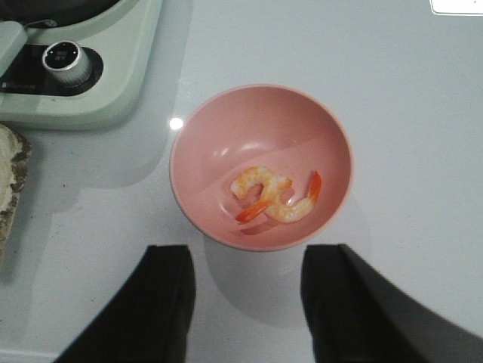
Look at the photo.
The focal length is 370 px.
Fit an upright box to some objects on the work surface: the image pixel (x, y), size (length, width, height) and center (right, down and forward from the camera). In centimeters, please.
- pink bowl: [284, 130]; [12.9, 12.9, 5.7]; [1.5, -0.5, 29.9] cm

